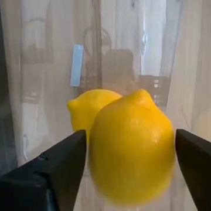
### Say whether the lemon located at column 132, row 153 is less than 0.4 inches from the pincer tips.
no

